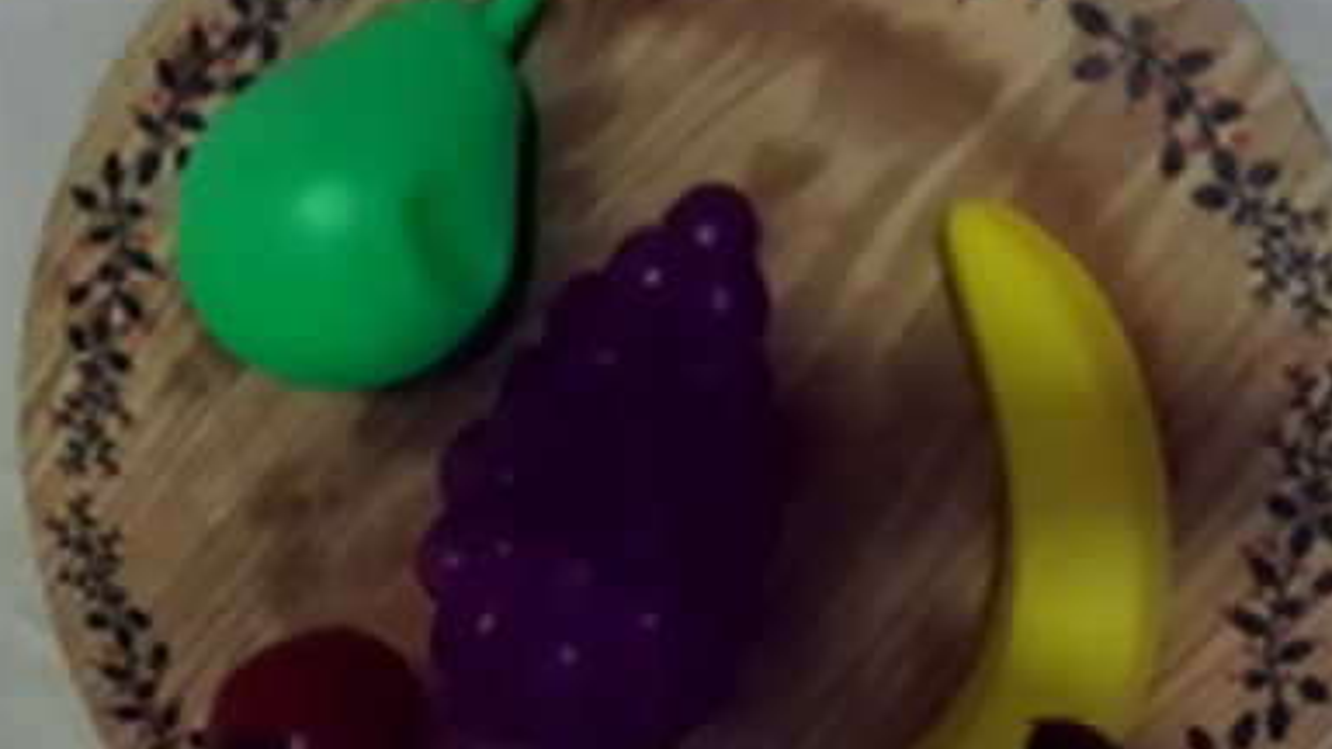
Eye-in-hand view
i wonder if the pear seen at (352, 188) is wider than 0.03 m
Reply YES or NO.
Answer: YES.
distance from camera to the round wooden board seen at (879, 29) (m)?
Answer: Somewhere near 0.261 m.
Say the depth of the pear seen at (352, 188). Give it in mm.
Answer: Depth: 238 mm.
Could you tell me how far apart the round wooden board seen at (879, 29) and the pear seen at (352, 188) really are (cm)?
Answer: 11.2 cm or so.
